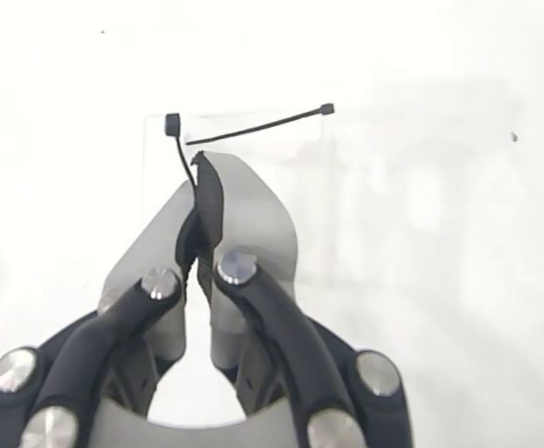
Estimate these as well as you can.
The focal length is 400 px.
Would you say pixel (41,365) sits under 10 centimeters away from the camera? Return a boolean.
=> true
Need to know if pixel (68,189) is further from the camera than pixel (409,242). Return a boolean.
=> true
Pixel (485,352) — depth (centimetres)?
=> about 19.6 centimeters
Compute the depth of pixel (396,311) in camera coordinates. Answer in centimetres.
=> about 20.3 centimeters
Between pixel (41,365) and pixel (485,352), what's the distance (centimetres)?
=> about 19.2 centimeters
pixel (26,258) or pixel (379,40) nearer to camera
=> pixel (379,40)
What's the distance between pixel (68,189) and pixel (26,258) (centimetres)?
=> about 6.8 centimeters
